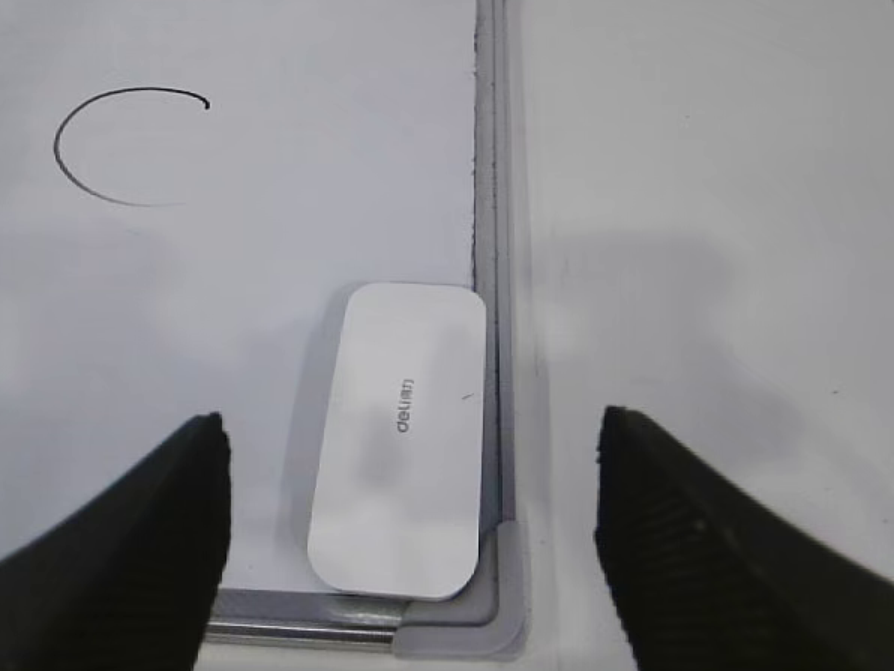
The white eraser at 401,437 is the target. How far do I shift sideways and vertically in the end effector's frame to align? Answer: You'd move 0.1 centimeters to the left and 8.9 centimeters down.
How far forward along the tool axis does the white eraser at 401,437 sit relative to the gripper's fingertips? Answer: Around 13.4 centimeters to go.
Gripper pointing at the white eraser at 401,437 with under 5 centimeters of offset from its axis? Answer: nope
